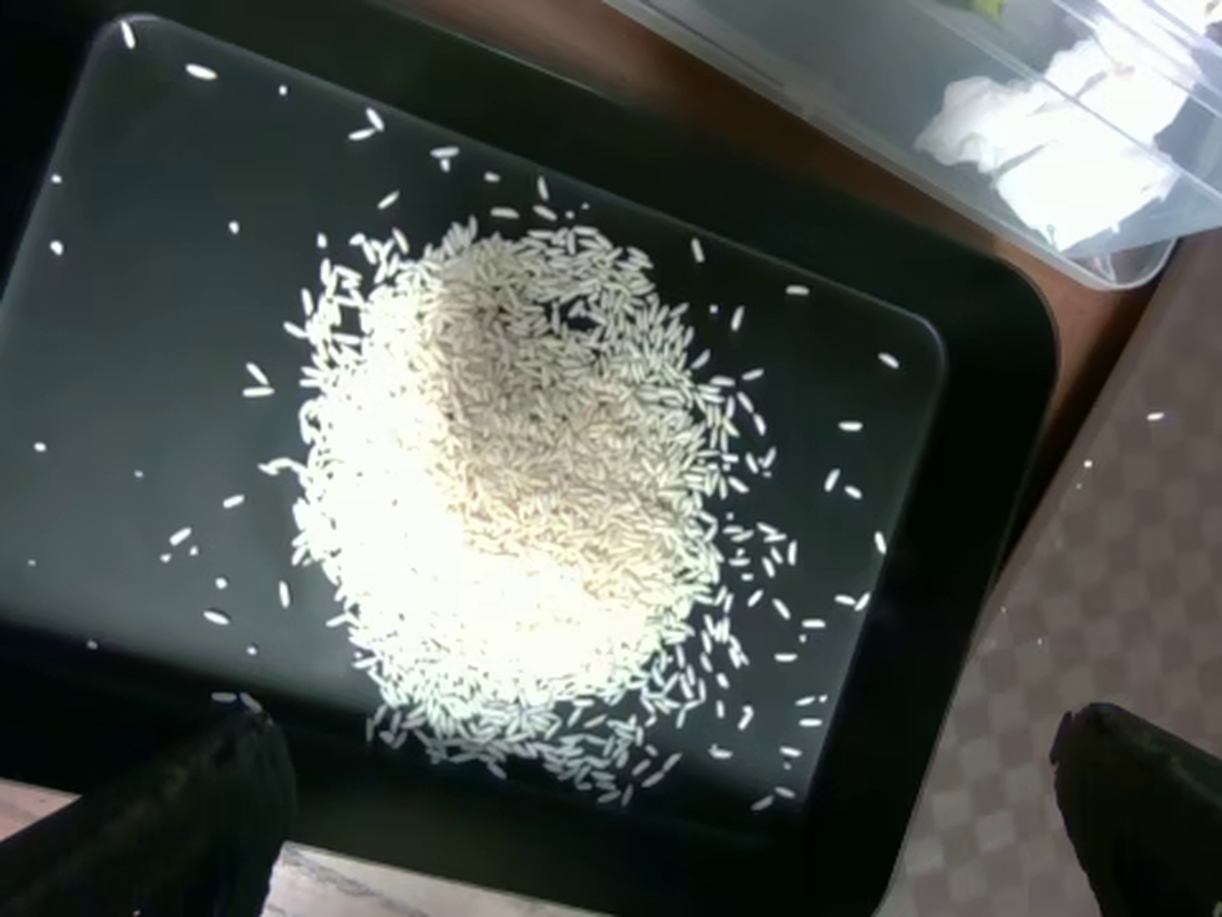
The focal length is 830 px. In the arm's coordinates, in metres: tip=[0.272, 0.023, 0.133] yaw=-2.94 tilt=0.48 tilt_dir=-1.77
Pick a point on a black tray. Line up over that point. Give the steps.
Black tray: pixel (47, 714)
Spot straight below the gripper: (564, 571)
Gap right in the picture: about -0.128 m
Gap up in the picture: about -0.032 m
Picture right, in the arm's axes = (cos(yaw), sin(yaw)) = (cos(-2.94), sin(-2.94)) = (-0.980, -0.200)
Picture up, in the arm's axes = (-sin(yaw), cos(yaw)) = (0.200, -0.980)
Move = gap right * picture right + gap up * picture up = -0.128 * (-0.980, -0.200) + (-0.032) * (0.200, -0.980) = (0.119, 0.057) m
New position = tip + move = (0.272, 0.023) + (0.119, 0.057) = (0.391, 0.080) m
Length of the move = sqrt(0.119^2 + 0.057^2) = 0.132 m
Lined up to begin with (within 0.02 m)? 0.132 >= 0.02, so no
